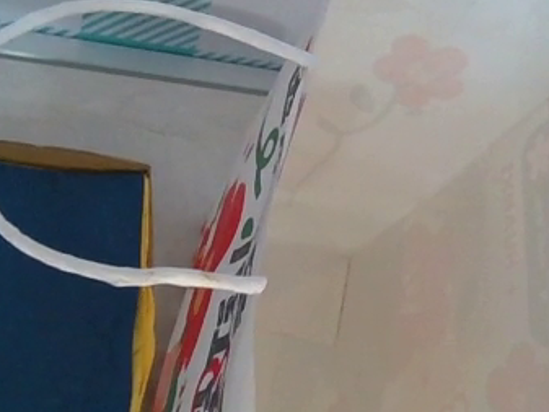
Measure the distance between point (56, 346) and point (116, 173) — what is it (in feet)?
0.351

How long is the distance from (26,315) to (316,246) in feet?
0.612

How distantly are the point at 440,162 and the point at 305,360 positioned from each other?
0.548ft

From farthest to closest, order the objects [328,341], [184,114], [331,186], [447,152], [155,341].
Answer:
[184,114] > [328,341] > [155,341] > [331,186] > [447,152]

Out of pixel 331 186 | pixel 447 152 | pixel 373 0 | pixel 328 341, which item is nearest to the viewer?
pixel 373 0

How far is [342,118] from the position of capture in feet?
1.008

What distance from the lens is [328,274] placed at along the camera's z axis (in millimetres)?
433

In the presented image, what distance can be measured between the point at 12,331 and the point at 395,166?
0.738 ft

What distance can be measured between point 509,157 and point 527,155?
14 millimetres

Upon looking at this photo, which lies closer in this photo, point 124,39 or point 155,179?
point 155,179

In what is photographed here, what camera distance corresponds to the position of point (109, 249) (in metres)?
0.373

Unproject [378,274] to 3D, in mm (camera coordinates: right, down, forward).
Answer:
(64, 43, 398)

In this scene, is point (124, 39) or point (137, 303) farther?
point (124, 39)

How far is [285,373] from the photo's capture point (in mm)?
415

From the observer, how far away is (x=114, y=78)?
0.465 m

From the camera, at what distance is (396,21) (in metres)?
0.252

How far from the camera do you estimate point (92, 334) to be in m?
0.355

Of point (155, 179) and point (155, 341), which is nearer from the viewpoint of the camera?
point (155, 341)

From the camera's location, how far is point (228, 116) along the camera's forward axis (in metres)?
0.484

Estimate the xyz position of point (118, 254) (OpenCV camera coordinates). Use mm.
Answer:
(-92, 29, 373)

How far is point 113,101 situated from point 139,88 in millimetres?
23

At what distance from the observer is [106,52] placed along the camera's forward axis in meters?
0.487

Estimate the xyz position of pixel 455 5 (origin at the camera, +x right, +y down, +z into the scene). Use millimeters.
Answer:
(68, -76, 245)
